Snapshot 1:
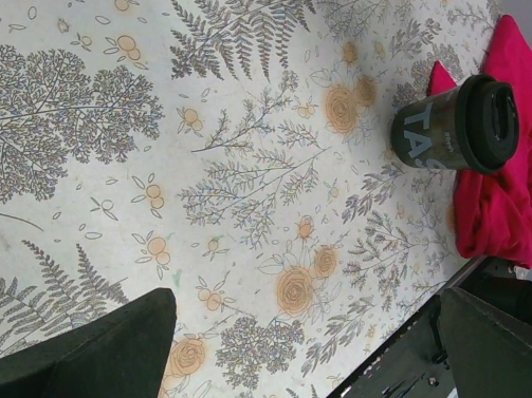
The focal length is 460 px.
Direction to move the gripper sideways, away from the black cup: left.
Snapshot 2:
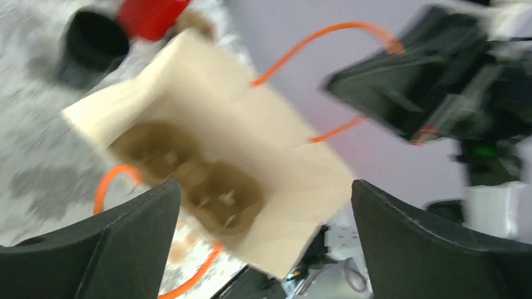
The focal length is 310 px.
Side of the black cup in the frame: left.
